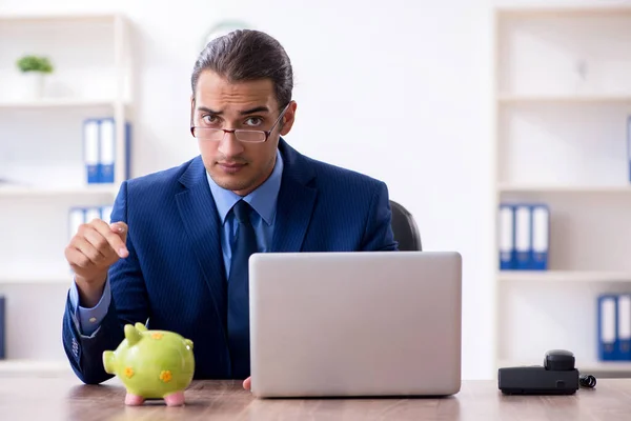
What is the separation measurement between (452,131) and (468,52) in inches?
14.4

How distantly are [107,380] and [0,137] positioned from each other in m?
2.74

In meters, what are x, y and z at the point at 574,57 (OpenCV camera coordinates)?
(1.17, -0.69, 4.08)

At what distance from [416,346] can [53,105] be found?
3002mm

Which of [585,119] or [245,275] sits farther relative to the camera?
[585,119]

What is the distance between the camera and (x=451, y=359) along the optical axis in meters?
1.41

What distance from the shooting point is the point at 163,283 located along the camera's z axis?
1.93 metres

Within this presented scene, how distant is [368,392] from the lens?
141cm

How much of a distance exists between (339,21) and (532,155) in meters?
1.07

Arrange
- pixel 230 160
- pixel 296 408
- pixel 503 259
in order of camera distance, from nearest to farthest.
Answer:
1. pixel 296 408
2. pixel 230 160
3. pixel 503 259

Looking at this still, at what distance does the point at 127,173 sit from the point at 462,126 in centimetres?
153

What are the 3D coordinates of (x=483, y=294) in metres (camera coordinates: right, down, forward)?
(0.75, 0.38, 4.04)

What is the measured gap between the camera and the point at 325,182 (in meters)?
2.09

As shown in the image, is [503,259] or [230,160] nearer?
[230,160]

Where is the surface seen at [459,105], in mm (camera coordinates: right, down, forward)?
(650, -474, 4082)

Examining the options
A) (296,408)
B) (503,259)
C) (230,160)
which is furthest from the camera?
(503,259)

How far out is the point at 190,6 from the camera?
415 cm

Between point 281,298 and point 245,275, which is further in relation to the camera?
point 245,275

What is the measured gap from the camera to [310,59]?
13.5 feet

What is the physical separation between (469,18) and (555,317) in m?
1.41

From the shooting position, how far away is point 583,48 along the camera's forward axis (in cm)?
408

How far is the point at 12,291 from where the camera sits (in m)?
4.23

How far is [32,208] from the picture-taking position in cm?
421
